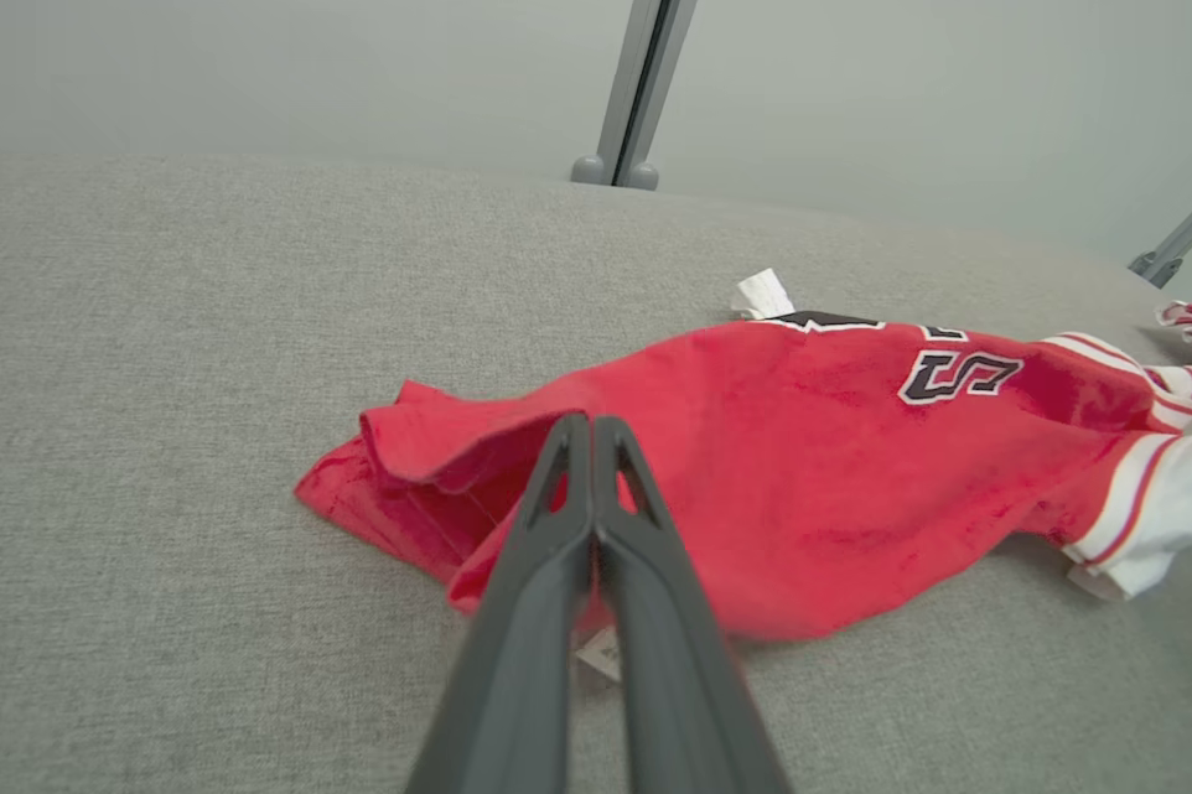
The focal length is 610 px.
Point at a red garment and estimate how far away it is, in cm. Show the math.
Position in the image: (861, 444)
Endpoints: (731, 324), (781, 638)
Apparent span = √((781 − 731)² + (638 − 324)²) = 318 px
Real span ≈ 12.0 cm
Depth = focal length × real span ÷ apparent span = 610 × 12.0 ÷ 318 = 23.0 cm
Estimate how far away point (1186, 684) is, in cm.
25.4
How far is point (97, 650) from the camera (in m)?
0.170
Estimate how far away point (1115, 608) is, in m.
0.268
